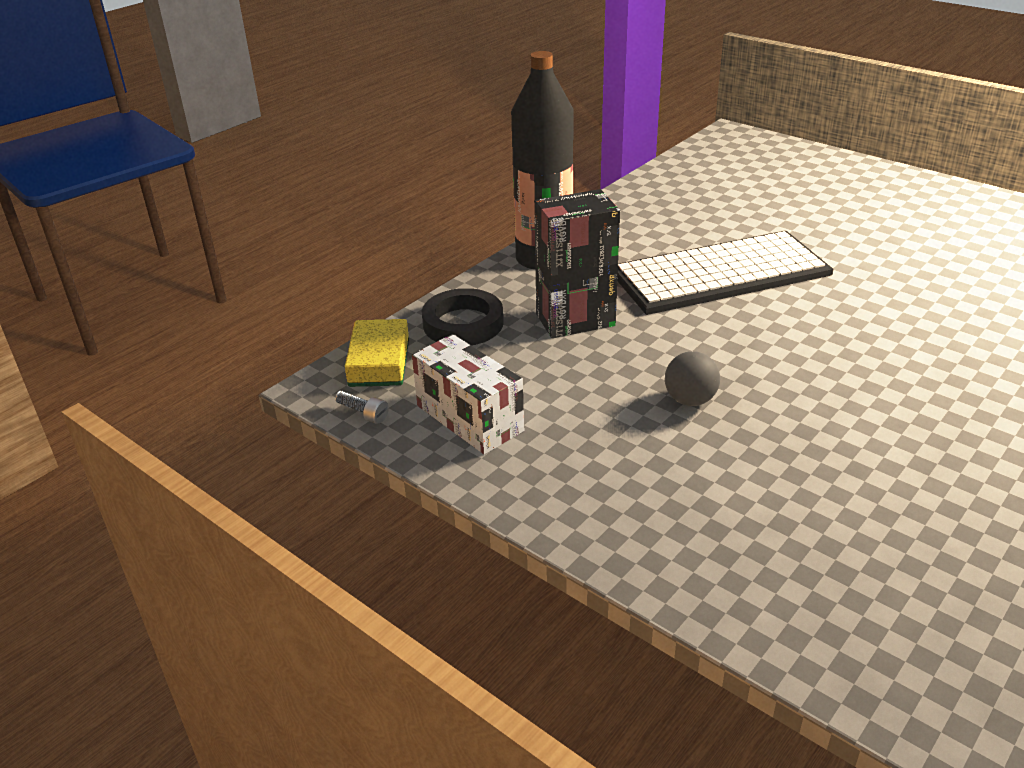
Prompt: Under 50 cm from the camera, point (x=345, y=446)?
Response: no

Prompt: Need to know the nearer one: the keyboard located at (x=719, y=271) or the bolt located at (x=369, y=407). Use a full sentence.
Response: Of the keyboard located at (x=719, y=271) and the bolt located at (x=369, y=407), nearest the camera position is the bolt.

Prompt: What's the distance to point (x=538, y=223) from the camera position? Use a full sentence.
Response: The distance from the camera to point (x=538, y=223) is 126 cm.

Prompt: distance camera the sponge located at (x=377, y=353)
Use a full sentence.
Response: The camera is separated from the sponge located at (x=377, y=353) by 124 cm.

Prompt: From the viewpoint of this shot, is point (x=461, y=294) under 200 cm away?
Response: yes

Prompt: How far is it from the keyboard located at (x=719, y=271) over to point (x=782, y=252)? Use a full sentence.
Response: The Euclidean distance from the keyboard located at (x=719, y=271) to point (x=782, y=252) measures 12 cm.

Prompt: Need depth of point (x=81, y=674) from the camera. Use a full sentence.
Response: The camera sees point (x=81, y=674) at a depth of 175 cm.

